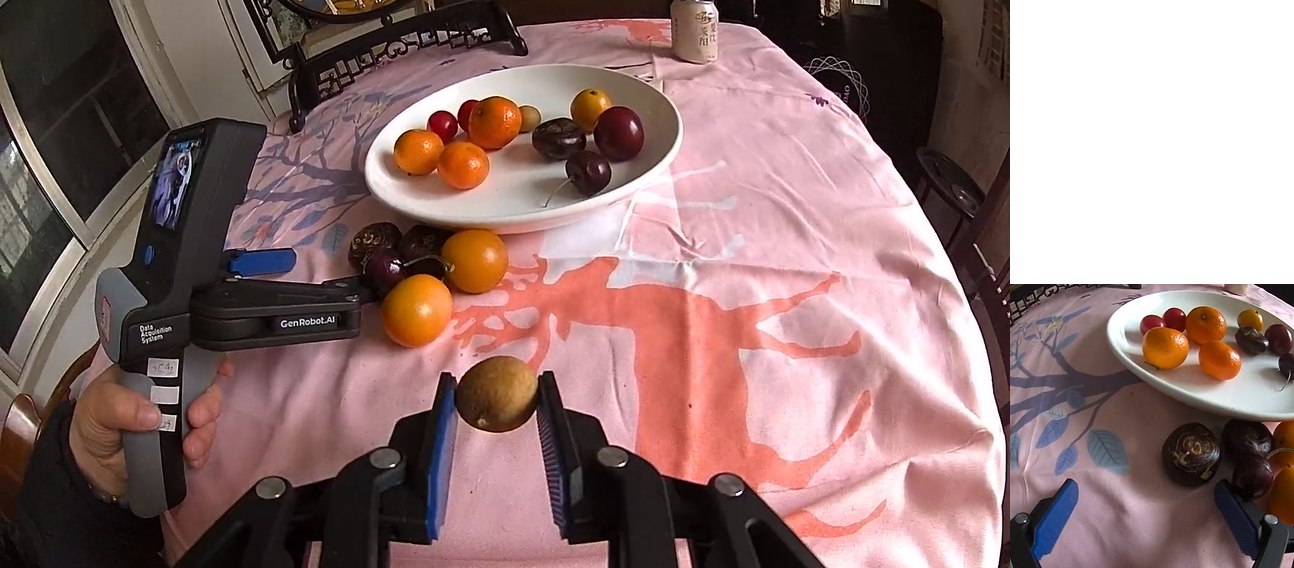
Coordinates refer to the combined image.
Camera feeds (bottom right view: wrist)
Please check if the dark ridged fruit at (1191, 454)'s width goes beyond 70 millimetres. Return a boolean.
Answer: false
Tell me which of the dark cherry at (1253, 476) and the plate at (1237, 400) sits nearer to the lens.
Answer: dark cherry
